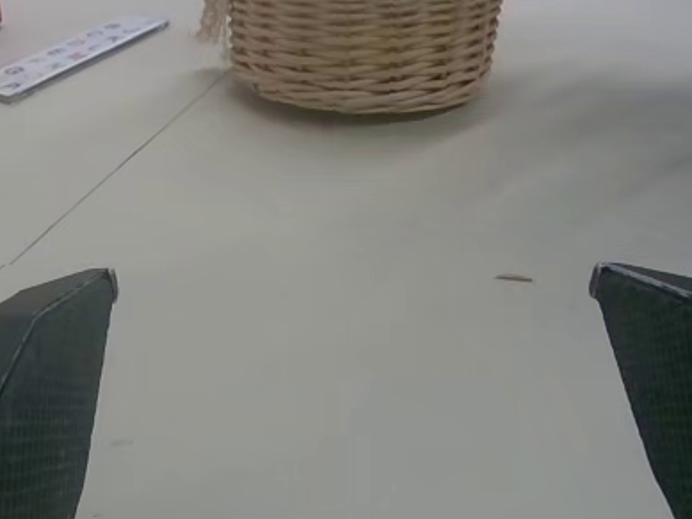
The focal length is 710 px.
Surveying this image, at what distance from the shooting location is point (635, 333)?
0.315 ft

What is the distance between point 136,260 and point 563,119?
287 mm

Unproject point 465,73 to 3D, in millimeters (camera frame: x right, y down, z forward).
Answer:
(74, -118, 451)

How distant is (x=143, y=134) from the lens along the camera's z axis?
1.412ft

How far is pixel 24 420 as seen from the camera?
0.066 metres

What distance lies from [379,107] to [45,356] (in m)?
0.384

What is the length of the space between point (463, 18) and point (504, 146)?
0.081 metres

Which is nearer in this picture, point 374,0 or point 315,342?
point 315,342

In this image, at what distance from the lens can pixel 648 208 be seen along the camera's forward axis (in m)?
0.383

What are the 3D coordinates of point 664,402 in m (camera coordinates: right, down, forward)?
(0.038, 0.017, 0.090)

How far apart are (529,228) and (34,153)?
288 mm

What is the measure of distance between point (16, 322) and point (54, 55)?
538 mm

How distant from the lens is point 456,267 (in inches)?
13.11

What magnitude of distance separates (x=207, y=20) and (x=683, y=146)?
1.065 ft

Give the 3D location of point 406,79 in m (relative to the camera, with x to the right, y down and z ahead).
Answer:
(0.036, -0.111, 0.432)

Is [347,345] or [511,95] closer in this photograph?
[347,345]

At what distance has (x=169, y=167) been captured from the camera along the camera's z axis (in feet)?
1.297

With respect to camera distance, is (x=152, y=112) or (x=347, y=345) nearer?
(x=347, y=345)

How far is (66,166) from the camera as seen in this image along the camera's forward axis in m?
0.397

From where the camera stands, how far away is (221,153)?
16.13 inches

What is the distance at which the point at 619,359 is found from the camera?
0.331ft
